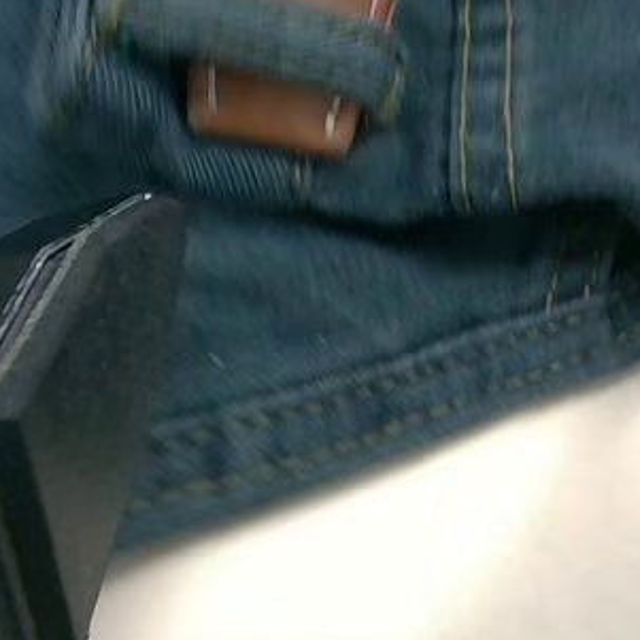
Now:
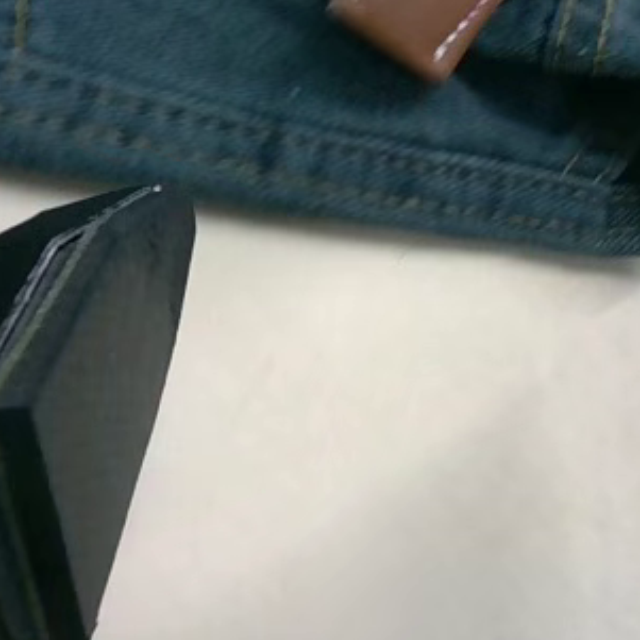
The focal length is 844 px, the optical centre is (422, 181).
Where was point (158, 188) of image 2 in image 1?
on the gripper
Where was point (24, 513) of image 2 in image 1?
on the gripper
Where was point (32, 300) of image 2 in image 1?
on the gripper
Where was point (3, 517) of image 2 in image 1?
on the gripper
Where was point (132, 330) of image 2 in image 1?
on the gripper
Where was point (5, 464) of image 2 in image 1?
on the gripper
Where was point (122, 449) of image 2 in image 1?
on the gripper
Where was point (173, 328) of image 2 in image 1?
on the gripper
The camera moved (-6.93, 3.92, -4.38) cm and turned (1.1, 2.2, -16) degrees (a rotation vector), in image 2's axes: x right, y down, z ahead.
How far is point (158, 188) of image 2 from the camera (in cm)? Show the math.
Same point in image 1: it moves with the camera, so can't triangulate
Estimated depth ≈ 9.1 cm
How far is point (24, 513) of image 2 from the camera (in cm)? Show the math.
Same point in image 1: it moves with the camera, so can't triangulate
Estimated depth ≈ 6.1 cm
